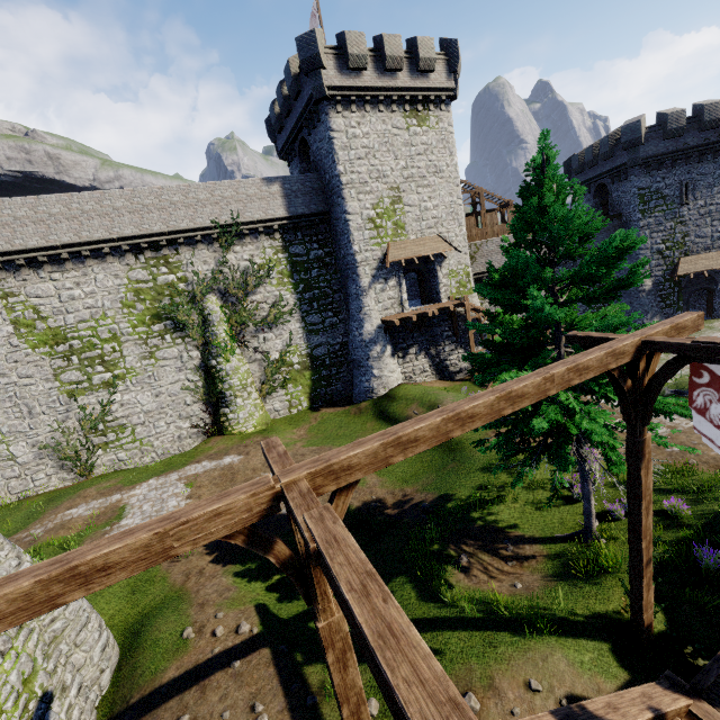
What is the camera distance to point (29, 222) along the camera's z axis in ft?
62.5

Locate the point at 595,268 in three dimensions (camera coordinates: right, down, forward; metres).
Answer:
(5.25, -2.04, 8.02)

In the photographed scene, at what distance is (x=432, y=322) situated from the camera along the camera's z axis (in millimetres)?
27859

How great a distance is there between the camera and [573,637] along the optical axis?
777 centimetres

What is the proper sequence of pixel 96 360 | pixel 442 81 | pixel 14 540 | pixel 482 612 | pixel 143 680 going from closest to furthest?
pixel 482 612 < pixel 143 680 < pixel 14 540 < pixel 96 360 < pixel 442 81

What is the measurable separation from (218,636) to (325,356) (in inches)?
758

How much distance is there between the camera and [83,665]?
30.3 feet

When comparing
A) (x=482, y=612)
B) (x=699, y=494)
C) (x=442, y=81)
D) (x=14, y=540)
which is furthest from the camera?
(x=442, y=81)

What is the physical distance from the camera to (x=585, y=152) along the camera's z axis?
112 ft

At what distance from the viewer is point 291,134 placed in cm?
2697

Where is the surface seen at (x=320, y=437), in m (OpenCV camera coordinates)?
(-2.60, 5.02, 23.44)

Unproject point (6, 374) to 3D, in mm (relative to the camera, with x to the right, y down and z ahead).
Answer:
(-19518, 776, 19859)

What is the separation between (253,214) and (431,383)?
675 inches

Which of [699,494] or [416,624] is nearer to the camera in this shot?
[416,624]

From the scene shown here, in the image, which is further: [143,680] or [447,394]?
[447,394]

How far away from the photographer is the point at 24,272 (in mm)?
19484

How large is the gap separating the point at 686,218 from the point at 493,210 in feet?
50.7

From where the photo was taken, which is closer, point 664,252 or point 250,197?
point 250,197

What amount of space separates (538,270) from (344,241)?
58.7ft

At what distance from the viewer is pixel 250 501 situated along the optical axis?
3604mm

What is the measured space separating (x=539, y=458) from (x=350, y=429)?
15.3 m

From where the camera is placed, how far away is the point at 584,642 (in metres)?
7.64

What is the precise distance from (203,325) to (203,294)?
204 centimetres
